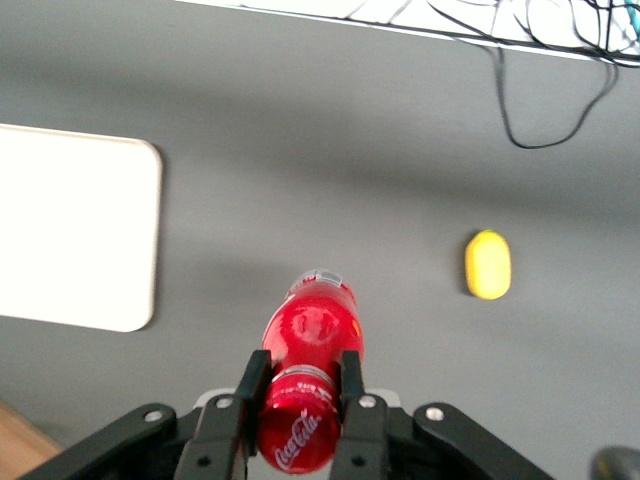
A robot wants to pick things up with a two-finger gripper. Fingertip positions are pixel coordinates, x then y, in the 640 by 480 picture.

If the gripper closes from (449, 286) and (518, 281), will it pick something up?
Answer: Yes

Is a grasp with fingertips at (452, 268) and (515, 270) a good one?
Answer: Yes

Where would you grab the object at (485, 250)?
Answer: [[469, 295], [499, 232]]

